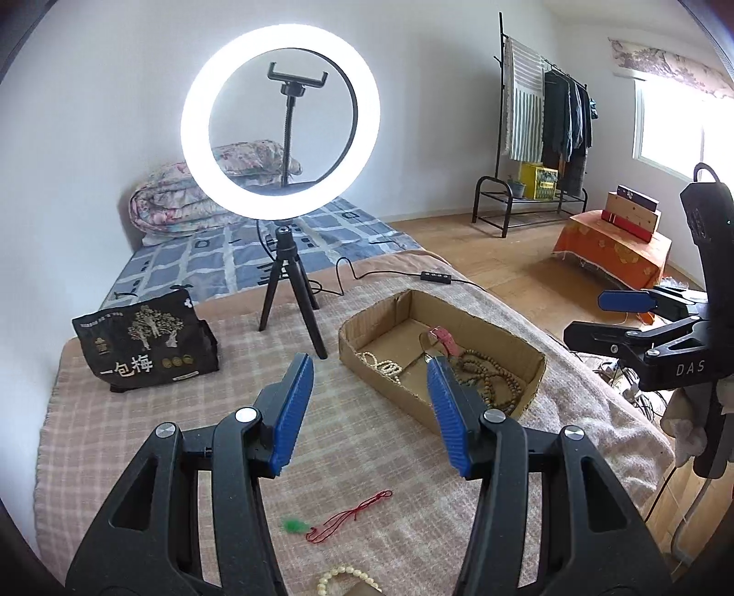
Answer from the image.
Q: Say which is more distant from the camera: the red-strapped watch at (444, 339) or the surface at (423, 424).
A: red-strapped watch at (444, 339)
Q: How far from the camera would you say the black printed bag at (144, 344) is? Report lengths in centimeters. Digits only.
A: 32.0
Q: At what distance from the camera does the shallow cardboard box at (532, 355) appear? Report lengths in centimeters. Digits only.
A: 34.3
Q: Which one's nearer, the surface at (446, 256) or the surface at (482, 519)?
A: surface at (482, 519)
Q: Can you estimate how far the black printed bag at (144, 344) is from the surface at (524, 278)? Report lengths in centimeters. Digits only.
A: 151.3
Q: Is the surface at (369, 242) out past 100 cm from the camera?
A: no
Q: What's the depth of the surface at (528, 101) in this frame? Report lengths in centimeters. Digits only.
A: 146.5
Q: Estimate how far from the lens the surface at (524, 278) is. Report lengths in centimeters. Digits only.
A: 130.5
